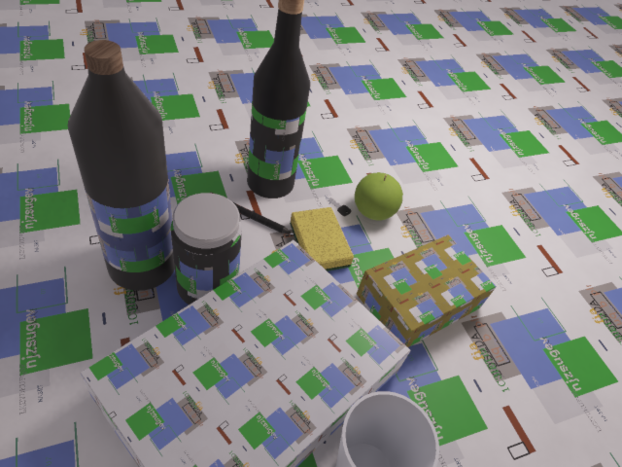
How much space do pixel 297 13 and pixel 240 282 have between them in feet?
1.058

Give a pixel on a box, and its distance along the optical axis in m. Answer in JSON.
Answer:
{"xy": [247, 370], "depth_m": 0.532}

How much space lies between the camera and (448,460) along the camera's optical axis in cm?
56.0

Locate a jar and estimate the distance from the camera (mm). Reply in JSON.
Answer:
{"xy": [205, 244], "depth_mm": 538}

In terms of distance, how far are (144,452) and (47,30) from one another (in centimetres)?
87.5

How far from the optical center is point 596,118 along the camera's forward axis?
1069 millimetres

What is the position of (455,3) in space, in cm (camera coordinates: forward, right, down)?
(134.0, 38.5, -61.4)

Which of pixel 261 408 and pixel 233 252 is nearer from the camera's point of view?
pixel 261 408

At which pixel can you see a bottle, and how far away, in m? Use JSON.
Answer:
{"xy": [123, 170], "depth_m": 0.487}

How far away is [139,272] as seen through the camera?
0.614 m

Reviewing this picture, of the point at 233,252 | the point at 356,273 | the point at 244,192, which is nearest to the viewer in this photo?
the point at 233,252

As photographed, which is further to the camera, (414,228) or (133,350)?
(414,228)

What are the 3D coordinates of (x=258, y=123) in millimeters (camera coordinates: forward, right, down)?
(684, -72, -150)

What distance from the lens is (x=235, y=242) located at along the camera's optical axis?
1.847ft

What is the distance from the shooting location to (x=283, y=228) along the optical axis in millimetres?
731

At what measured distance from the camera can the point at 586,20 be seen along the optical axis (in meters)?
1.389

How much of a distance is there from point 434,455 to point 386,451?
10.1 centimetres

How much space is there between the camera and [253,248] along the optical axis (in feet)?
2.337

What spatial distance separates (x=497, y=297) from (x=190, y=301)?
16.80 inches

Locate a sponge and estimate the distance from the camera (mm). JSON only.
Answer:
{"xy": [322, 237], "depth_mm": 711}

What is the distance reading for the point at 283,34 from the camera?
600mm
